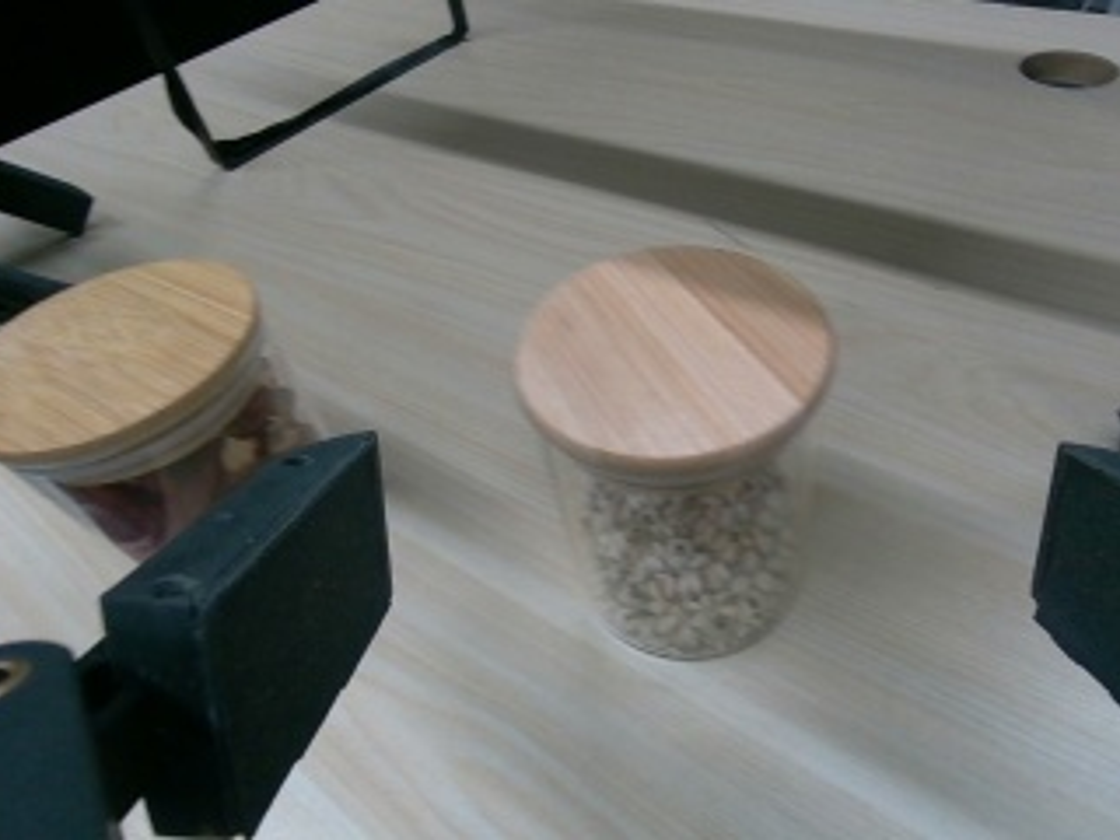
- Planning a pinch grasp: is the lid at <680, 344> narrower than the 100mm finger gap?
- yes
